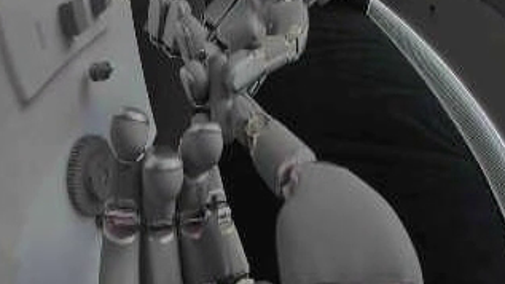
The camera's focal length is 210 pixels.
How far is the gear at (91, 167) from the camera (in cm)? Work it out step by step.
True size ≈ 6.0 cm
Opposite edges: (91, 136), (91, 216)
Size in pixels = 216 - 136 = 80 px
Distance = focal length * true size / size in pixels = 210 * 6.0 / 80 = 15.8 cm
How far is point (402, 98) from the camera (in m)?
1.319
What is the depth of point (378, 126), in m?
1.124
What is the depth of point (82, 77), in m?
0.150
